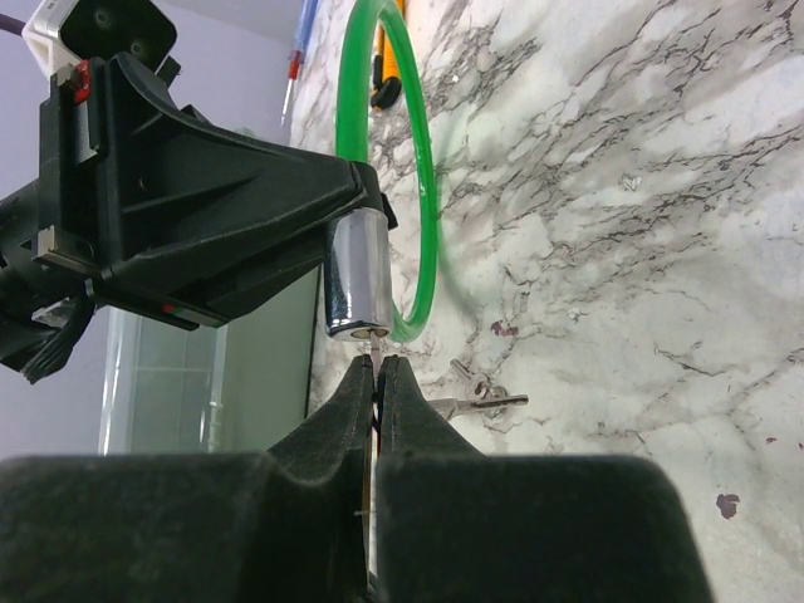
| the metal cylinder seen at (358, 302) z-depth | 149 millimetres |
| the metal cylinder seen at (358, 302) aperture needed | 21 millimetres |
